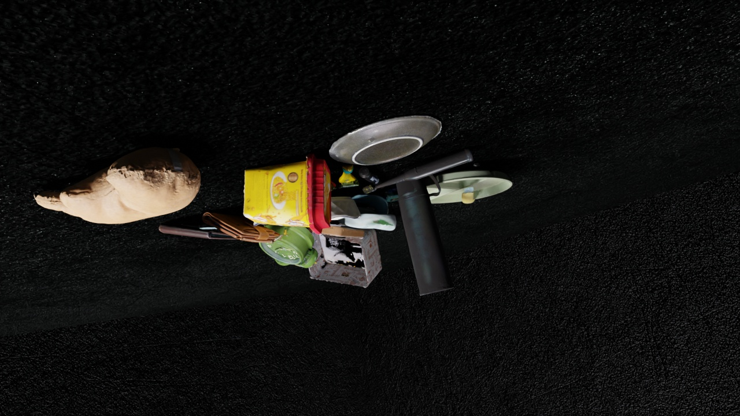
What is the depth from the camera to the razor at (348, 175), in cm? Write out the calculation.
Edge pixels: (348, 164), (348, 187)
Real span across the view ≈ 4.0 cm
Span in pixels = 187 - 164 = 23 px
Focal length ≈ 530 px
Depth = focal length · real span / span in pixels = 530 · 4.0 / 23 = 92.2 cm
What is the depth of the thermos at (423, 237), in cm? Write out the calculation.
Edge pixels: (407, 180), (435, 292)
Real span across the view ≈ 23.1 cm
Span in pixels = √((435 - 407)² + (292 - 180)²) = 115 px
Depth = focal length · real span / span in pixels = 530 · 23.1 / 115 = 106.5 cm
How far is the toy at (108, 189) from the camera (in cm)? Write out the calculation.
Edge pixels: (39, 205), (198, 169)
Real span across the view ≈ 21.2 cm
Span in pixels = √((198 - 39)² + (205 - 169)²) = 163 px
Depth = focal length · real span / span in pixels = 530 · 21.2 / 163 = 68.9 cm
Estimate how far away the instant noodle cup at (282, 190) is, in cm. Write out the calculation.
Edge pixels: (243, 194), (331, 194)
Real span across the view ≈ 13.7 cm
Span in pixels = 331 - 243 = 88 px
Depth = focal length · real span / span in pixels = 530 · 13.7 / 88 = 82.5 cm
